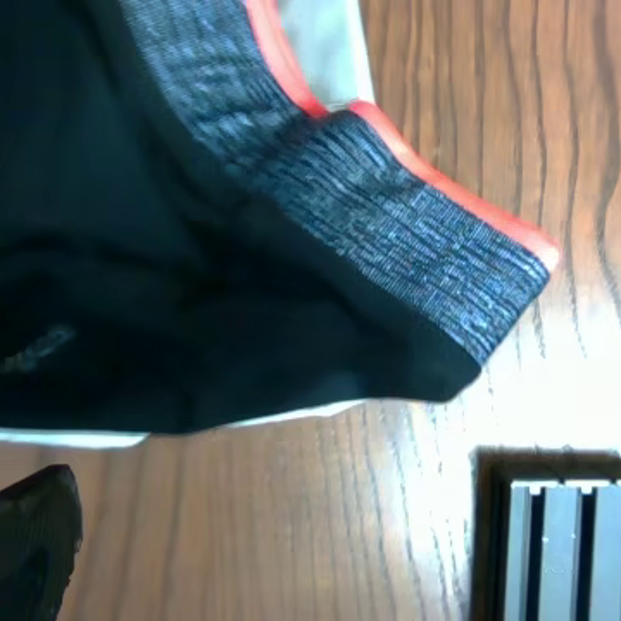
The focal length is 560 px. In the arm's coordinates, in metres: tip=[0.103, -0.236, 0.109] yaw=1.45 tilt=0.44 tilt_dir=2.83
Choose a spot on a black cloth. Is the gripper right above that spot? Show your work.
Black cloth: at (125, 250)
Where the gripper would land: (329, 417)
Error right in the image ≈ -0.065 m
Error up in the image ≈ 0.053 m
Image right, in the arm's axes = (cos(yaw), sin(yaw)) = (cos(1.45), sin(1.45)) = (0.121, 0.993)
Image up, in the arm's axes = (-sin(yaw), cos(yaw)) = (-0.993, 0.121)
Move = error right · image right + error up · image up = -0.065 · (0.121, 0.993) + 0.053 · (-0.993, 0.121) = (-0.060, -0.058) m
Target = tip + move = (0.103, -0.236) + (-0.060, -0.058) = (0.043, -0.294) m
Length of the move = √((-0.060)² + (-0.058)²) = 0.083 m
Lined up (within 0.02 m)? 0.083 ≥ 0.02, so no
